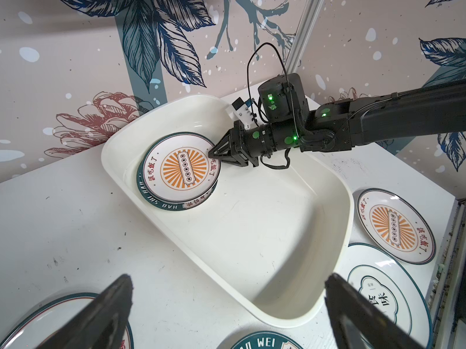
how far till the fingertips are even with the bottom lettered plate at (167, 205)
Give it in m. 0.269 m.
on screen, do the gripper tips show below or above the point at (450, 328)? Above.
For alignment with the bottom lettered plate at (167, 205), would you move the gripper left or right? Left.
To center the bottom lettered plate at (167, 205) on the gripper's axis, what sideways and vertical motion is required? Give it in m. Left 0.119 m, down 0.152 m.
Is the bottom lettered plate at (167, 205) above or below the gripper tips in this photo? Above.
